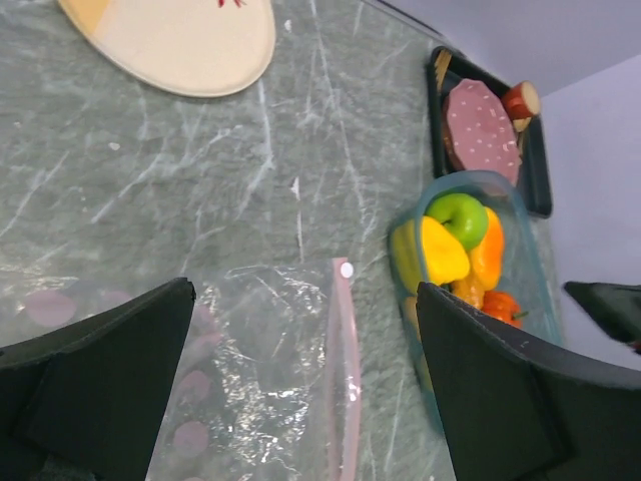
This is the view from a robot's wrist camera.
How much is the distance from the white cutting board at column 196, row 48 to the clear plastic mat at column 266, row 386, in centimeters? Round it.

33cm

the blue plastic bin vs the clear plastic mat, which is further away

the blue plastic bin

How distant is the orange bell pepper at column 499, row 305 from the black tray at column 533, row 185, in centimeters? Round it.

35cm

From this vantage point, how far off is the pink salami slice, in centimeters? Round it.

65cm

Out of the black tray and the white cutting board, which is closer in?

the white cutting board

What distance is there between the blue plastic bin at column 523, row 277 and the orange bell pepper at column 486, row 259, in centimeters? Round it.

11cm

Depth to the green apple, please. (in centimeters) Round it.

48cm

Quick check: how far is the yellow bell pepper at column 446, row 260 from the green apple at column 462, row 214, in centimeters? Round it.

7cm

